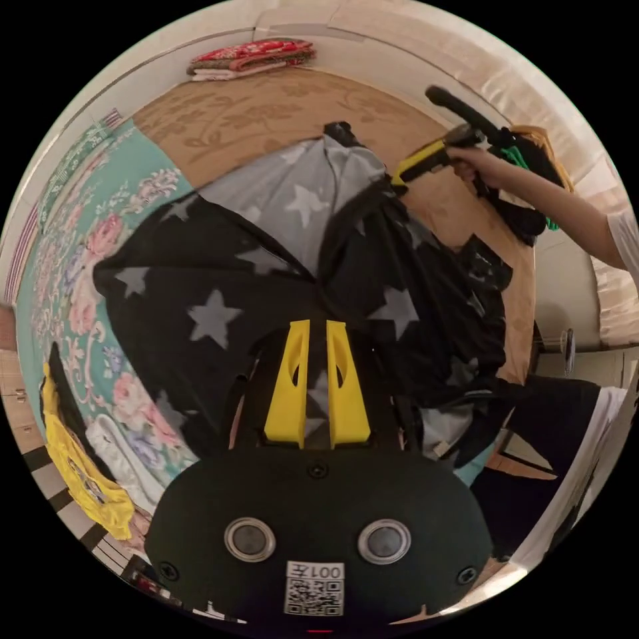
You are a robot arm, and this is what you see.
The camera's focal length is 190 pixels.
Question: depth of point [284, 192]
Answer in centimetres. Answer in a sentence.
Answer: It's roughly 26.3 centimetres from the lens.

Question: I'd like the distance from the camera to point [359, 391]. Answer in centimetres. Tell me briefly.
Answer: Close to 7.8 centimetres.

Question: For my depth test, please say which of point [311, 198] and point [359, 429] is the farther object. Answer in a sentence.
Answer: Point [311, 198], it's more distant.

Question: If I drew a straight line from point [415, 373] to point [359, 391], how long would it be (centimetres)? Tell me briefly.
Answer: About 22.6 centimetres, straight-line.

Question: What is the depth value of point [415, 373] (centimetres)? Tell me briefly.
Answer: Close to 26.0 centimetres.

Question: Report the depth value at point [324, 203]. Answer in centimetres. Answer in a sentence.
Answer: I'd say 27.0 centimetres.

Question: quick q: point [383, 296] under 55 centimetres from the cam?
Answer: yes

